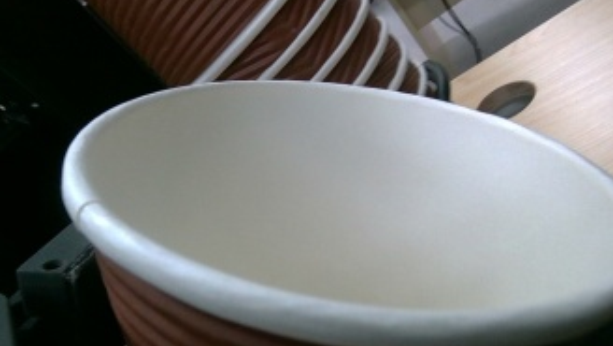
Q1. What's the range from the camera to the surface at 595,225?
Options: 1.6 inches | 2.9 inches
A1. 2.9 inches

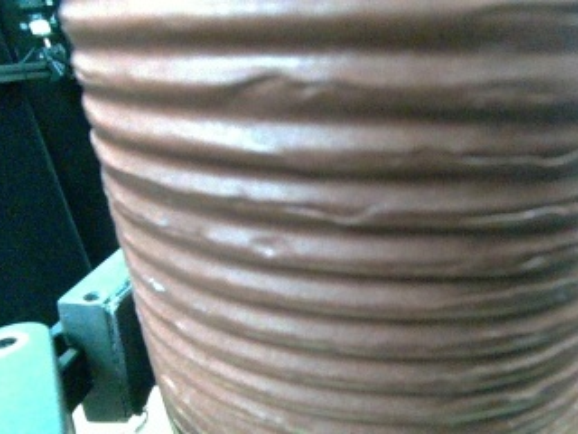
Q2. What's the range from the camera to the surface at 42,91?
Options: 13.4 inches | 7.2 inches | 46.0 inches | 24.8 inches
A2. 46.0 inches

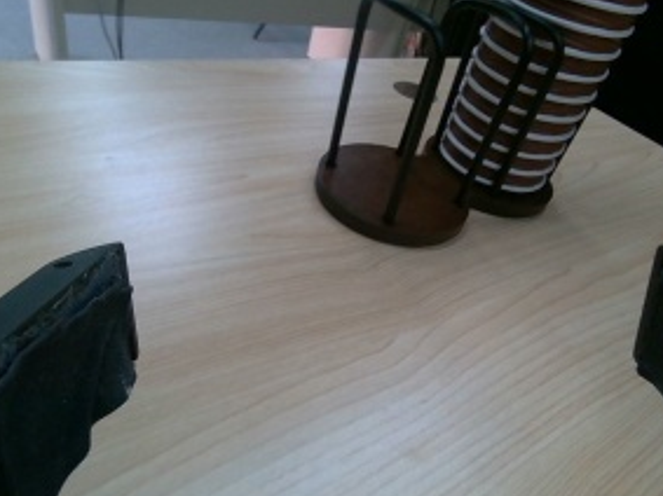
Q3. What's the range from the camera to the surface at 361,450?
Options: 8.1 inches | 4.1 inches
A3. 8.1 inches

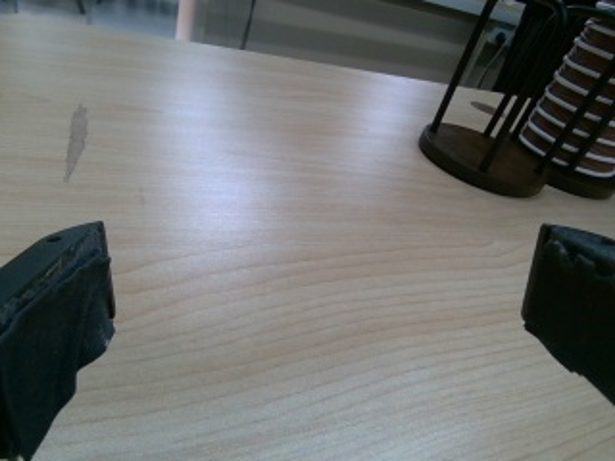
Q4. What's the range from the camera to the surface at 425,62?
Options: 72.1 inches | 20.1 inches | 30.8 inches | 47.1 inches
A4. 72.1 inches

